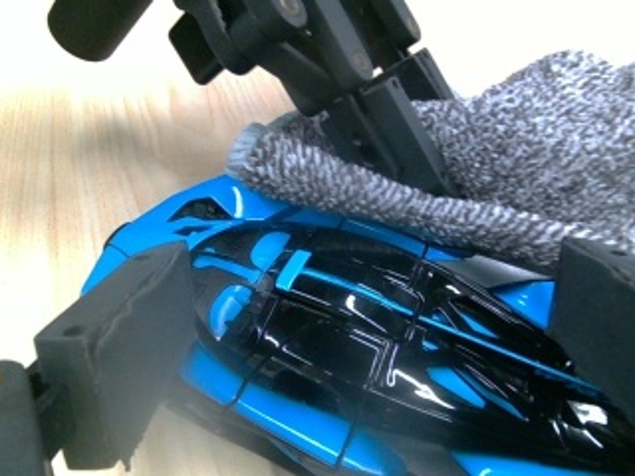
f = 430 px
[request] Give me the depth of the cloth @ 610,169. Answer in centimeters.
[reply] Roughly 10.3 centimeters.
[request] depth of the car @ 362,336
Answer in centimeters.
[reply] I'd say 8.6 centimeters.
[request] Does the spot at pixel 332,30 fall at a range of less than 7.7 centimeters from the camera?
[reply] nope
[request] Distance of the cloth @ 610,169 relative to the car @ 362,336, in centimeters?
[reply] ~7.5 centimeters
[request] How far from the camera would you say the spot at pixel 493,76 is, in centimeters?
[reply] 21.5 centimeters.
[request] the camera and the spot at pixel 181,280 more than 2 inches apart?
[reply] yep
